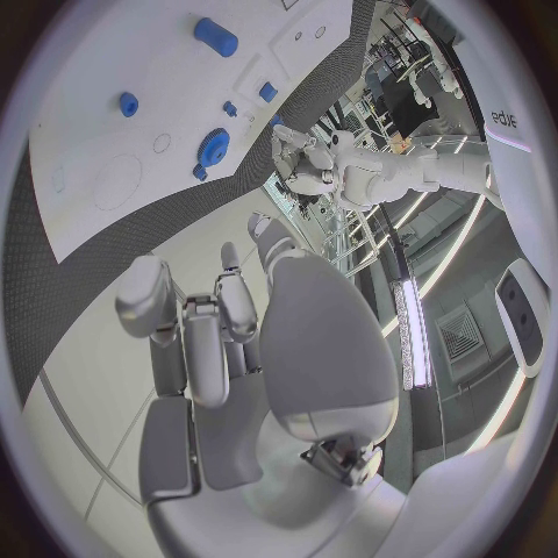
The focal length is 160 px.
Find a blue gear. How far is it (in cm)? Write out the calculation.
Location: (214, 148)
Edge pixels: (202, 165), (225, 131)
Span in the image = sqrt((225 - 202)^2 + (165 - 131)^2) = 41 px
True span: about 5.9 cm
Depth = focal length * true span / span in the image = 160 * 5.9 / 41 = 23.0 cm
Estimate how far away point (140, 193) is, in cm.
16.1
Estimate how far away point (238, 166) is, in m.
0.396
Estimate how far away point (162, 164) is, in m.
0.162
